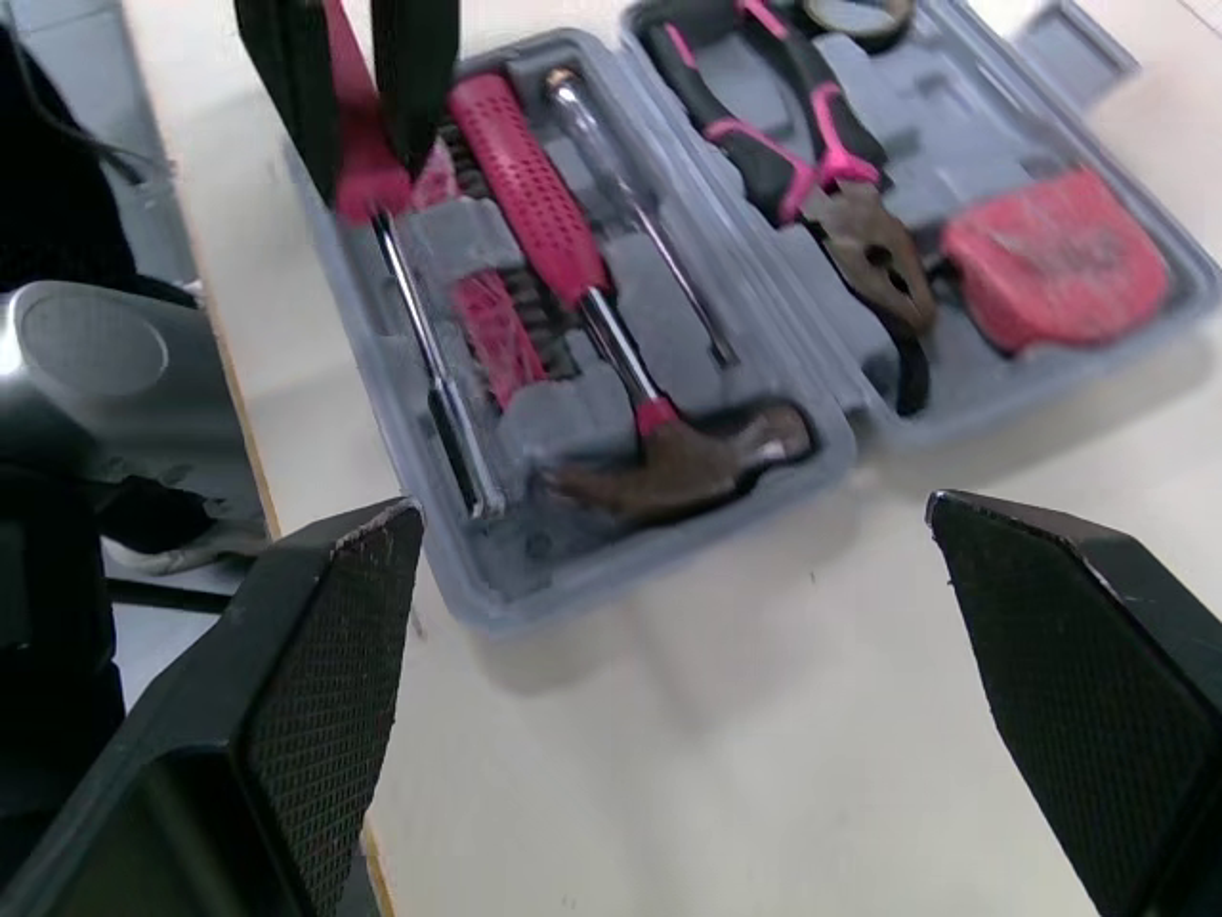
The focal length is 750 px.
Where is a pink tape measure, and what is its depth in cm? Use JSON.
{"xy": [1060, 256], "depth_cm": 22.1}
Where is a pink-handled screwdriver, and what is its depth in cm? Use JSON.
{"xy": [516, 165], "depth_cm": 25.3}
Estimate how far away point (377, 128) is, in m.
0.19
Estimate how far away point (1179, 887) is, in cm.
6.0
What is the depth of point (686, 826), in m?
0.18
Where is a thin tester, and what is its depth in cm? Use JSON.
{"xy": [640, 211], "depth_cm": 25.0}
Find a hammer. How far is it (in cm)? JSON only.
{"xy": [671, 459], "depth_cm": 20.6}
